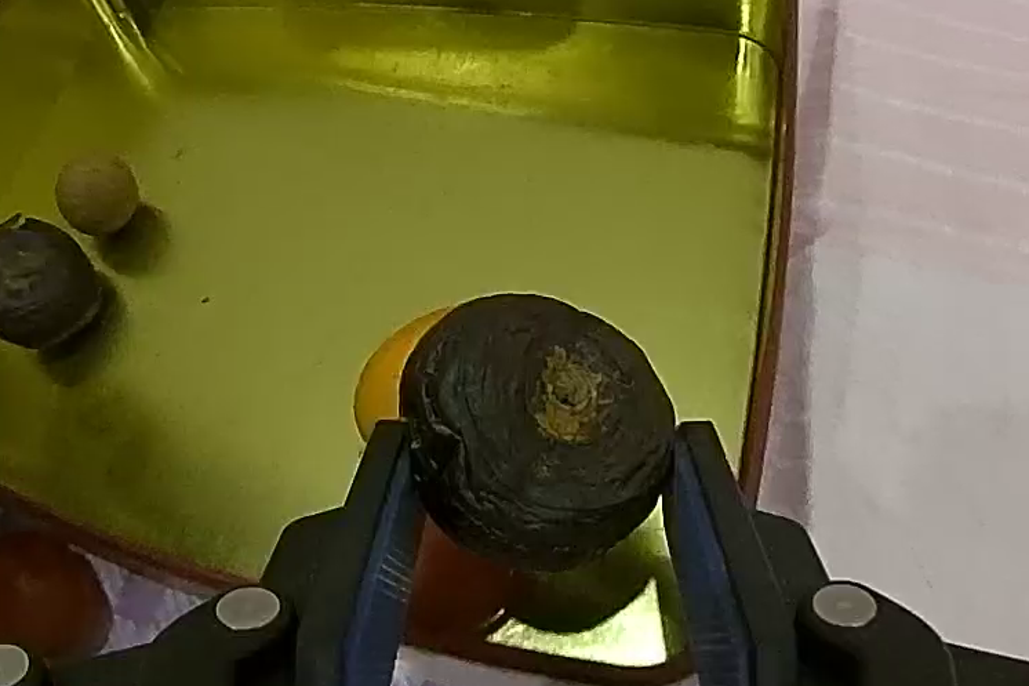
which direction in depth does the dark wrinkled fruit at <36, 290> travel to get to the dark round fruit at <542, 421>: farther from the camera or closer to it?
closer
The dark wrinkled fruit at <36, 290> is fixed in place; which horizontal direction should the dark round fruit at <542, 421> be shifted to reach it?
left
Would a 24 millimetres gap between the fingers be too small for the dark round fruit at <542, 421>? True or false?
true
